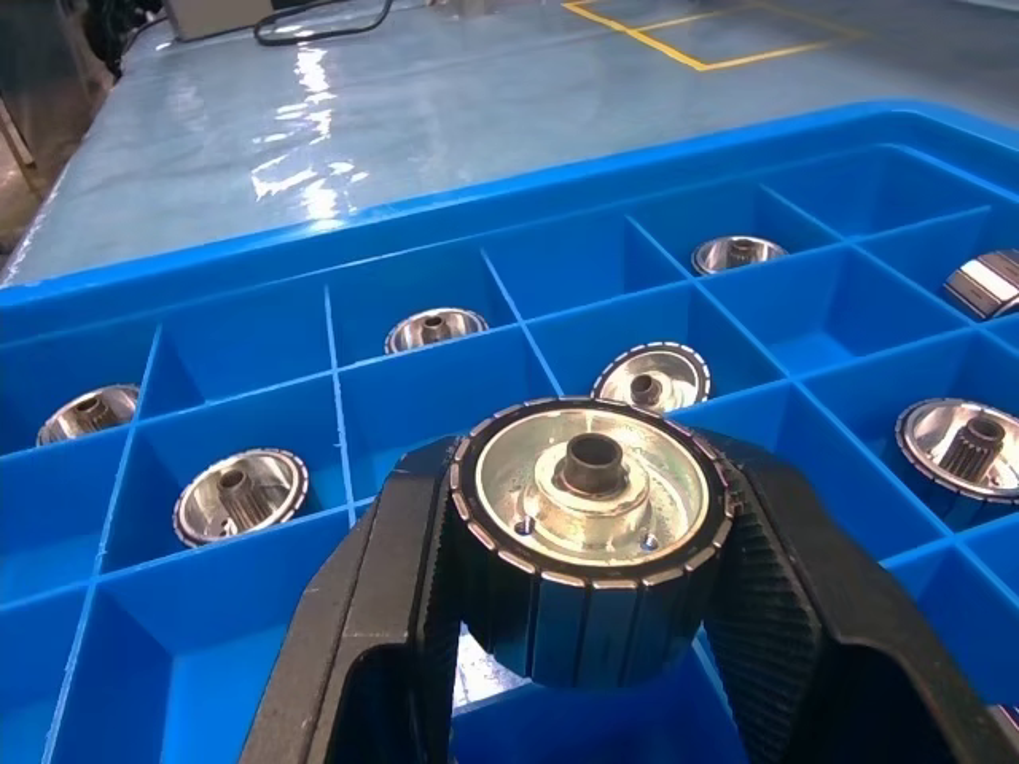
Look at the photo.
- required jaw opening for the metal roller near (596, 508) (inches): 1.2
